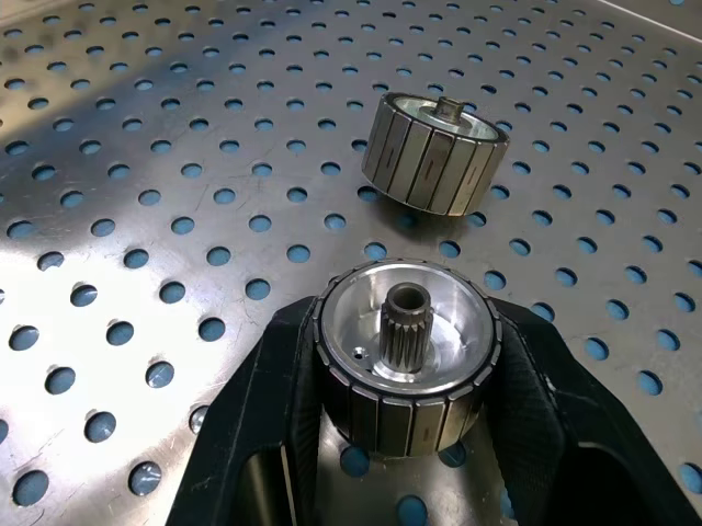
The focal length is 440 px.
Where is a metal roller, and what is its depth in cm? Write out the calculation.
Pixel: (432, 156)
Edge pixels: (370, 132), (492, 172)
Apparent span = sqrt((492 - 370)**2 + (172 - 132)**2) = 128 px
True span ~ 3.5 cm
Distance from the camera = focal length * true span / apparent span = 440 * 3.5 / 128 = 12.0 cm
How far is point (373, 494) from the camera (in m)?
0.09
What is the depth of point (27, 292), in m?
0.11
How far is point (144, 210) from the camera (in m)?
0.12
